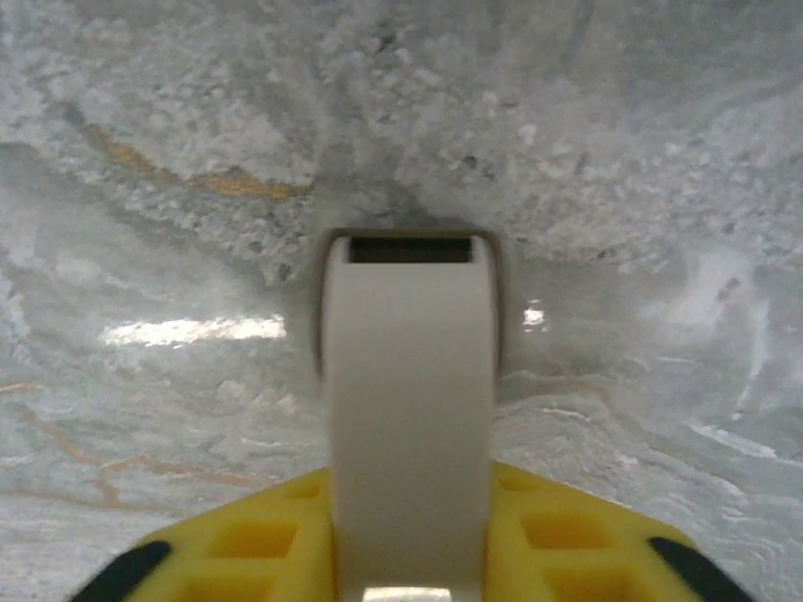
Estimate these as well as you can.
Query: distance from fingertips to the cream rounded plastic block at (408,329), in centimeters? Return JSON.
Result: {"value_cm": 4.1}
